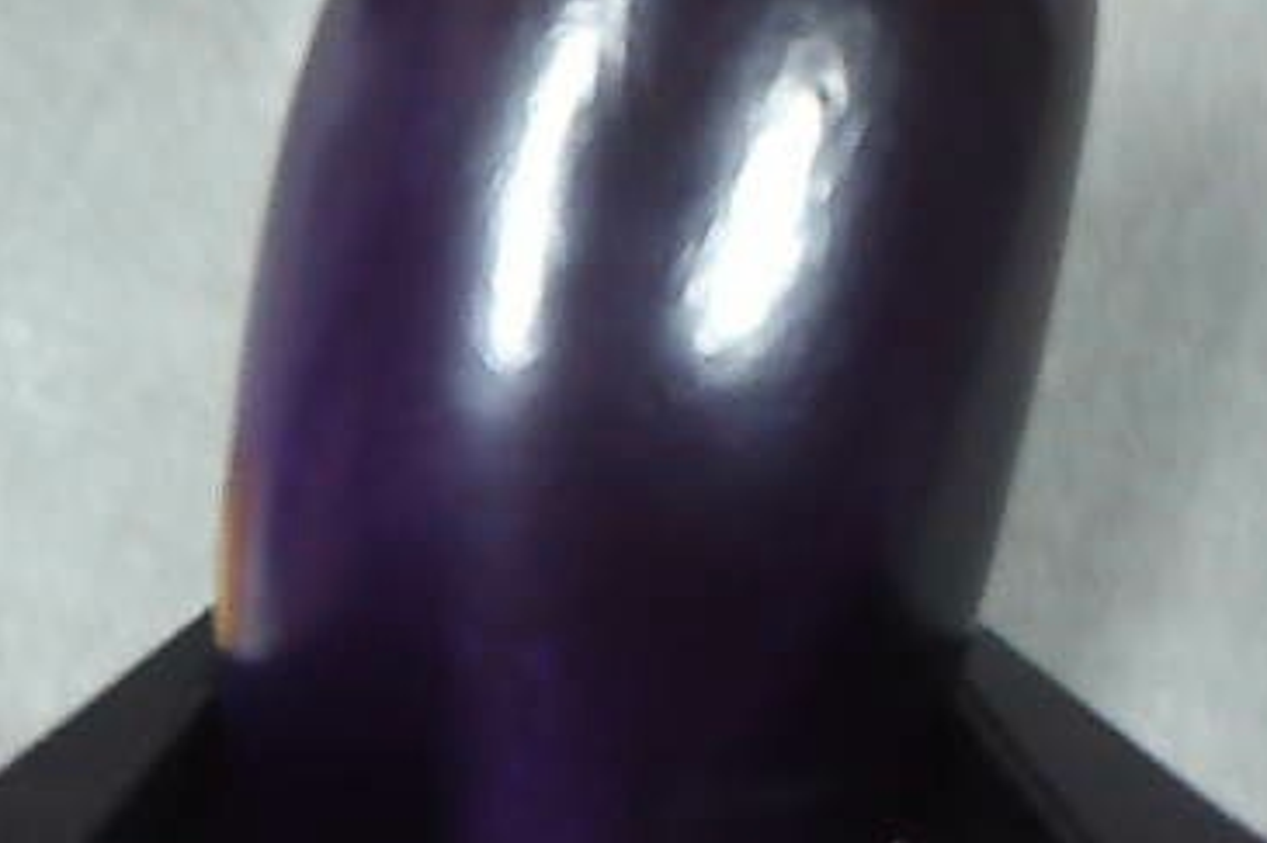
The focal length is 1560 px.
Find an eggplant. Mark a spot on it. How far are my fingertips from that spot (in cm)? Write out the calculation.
Where the fingertips would meet: pixel (578, 634), depth ≈ 12.3 cm
Eggplant: pixel (682, 161), depth ≈ 8.0 cm
Ahead = object depth - fingertip depth = 8.0 - 12.3 = -4.3 cm
Right of the fingertips ≈ 0.5 cm
Down from the fingertips ≈ -3.5 cm
Straight-line distance = √(ahead² + right² + down²) = √((-4.3)² + 0.5² + (-3.5)²) = 5.6 cm
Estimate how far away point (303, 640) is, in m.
0.090
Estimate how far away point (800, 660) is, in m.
0.087
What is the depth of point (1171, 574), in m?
0.292
